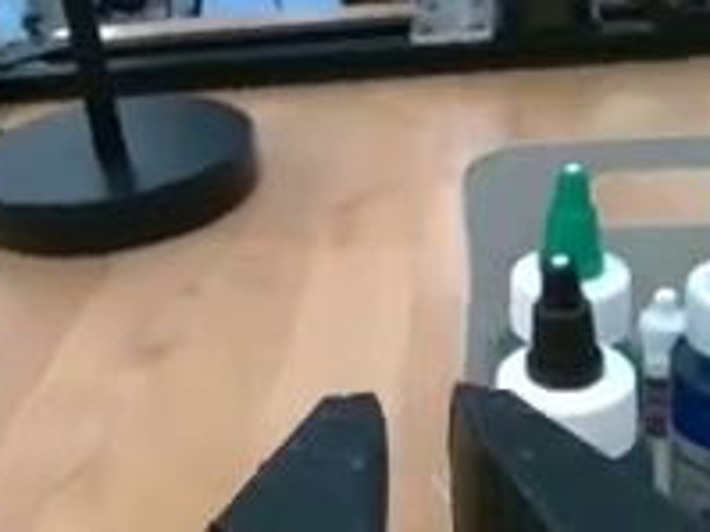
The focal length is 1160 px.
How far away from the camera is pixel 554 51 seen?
28.78 inches

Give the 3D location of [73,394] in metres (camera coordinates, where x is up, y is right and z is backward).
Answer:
(-0.049, -0.110, -0.446)

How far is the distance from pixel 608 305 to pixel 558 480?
0.190m

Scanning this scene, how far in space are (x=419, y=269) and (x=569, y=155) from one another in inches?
5.32

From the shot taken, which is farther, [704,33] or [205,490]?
[704,33]

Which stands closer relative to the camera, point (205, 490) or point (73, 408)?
point (205, 490)

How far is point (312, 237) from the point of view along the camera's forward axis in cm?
54.9

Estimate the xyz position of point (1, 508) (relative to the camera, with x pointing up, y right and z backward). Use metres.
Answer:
(-0.081, -0.119, -0.386)

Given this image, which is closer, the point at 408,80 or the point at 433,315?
the point at 433,315

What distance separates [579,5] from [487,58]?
66 mm

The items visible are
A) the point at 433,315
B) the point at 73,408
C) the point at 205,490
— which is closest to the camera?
the point at 205,490

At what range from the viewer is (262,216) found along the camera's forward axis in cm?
57.6

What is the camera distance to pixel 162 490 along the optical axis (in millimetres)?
386

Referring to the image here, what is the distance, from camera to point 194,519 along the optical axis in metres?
0.373

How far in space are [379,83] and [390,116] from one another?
2.22 inches

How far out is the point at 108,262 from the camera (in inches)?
21.53

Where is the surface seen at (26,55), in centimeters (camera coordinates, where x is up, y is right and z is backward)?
(14.8, -23.1, -79.4)

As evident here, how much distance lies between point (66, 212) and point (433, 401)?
0.733ft

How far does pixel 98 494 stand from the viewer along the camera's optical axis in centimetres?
38.9

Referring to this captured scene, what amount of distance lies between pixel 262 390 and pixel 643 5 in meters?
0.439

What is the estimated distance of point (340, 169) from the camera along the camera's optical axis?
61.8cm

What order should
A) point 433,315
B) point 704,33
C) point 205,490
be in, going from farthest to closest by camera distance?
point 704,33 → point 433,315 → point 205,490

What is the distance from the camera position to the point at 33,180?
576mm
